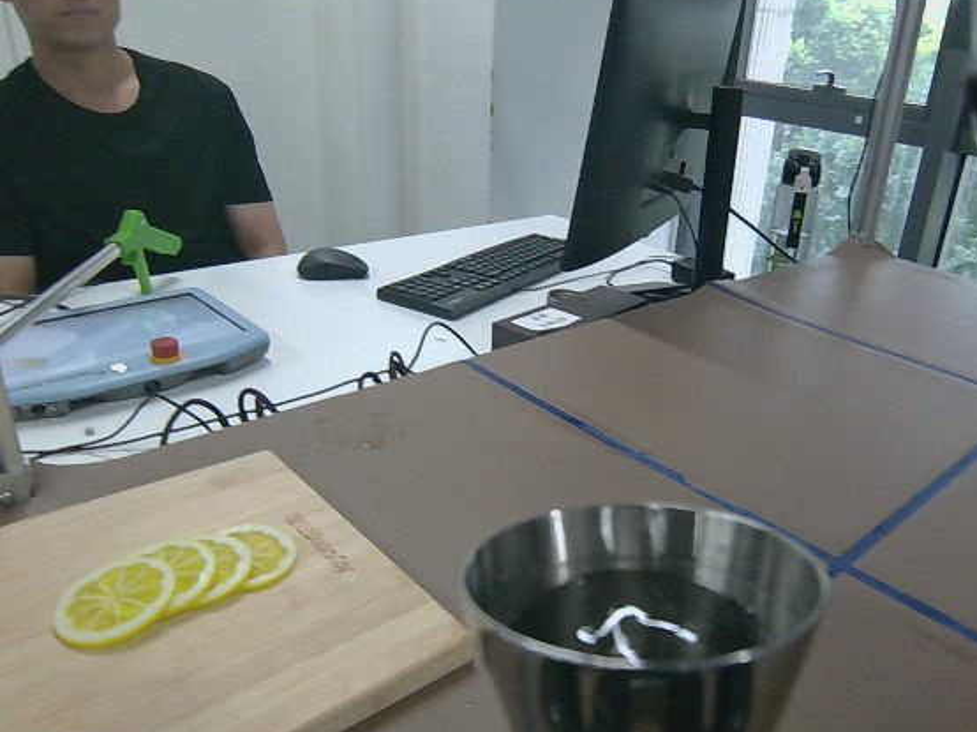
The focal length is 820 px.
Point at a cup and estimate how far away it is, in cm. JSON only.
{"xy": [641, 632], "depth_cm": 13.0}
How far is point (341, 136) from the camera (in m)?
2.588
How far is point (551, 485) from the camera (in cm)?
59.9
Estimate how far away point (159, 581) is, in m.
0.426
